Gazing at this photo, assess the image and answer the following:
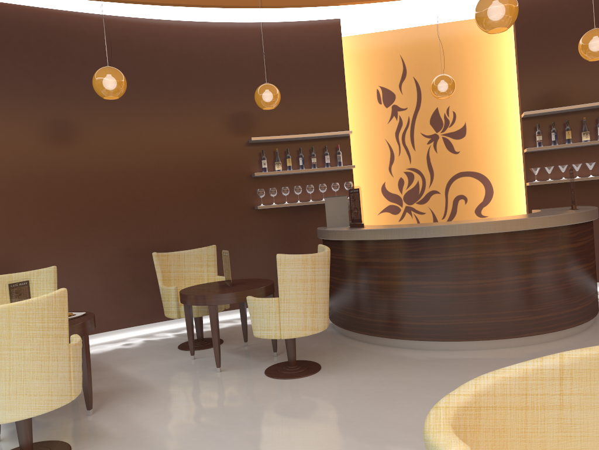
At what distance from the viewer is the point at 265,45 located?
268 inches

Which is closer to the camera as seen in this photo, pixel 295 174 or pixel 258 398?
pixel 258 398

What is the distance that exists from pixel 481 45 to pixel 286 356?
531cm

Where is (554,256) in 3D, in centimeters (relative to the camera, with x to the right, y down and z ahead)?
(220, 27, 449)

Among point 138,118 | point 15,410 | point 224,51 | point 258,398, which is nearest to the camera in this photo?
point 15,410

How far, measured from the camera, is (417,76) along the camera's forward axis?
296 inches

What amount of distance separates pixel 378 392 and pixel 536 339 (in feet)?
5.58

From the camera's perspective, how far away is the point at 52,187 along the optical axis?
5.77 metres

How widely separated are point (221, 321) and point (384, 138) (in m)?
3.52

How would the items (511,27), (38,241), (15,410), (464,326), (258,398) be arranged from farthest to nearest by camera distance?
1. (511,27)
2. (38,241)
3. (464,326)
4. (258,398)
5. (15,410)

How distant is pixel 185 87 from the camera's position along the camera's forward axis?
6506 mm

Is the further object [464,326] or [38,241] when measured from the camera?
[38,241]

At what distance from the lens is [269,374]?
425 cm

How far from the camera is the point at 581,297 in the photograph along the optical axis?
15.3ft

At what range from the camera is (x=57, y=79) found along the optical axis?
5.82 meters

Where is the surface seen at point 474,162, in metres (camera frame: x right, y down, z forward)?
(2.52, -0.90, 7.46)

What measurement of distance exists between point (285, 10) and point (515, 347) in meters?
4.85

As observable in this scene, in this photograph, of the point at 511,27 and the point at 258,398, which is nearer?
the point at 258,398

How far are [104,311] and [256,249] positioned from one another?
6.55 ft

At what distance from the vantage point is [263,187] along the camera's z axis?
6.82 metres

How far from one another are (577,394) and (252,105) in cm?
611

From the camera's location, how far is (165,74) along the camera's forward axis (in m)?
6.41

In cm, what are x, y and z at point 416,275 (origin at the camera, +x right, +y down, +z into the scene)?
(102, 44, 455)
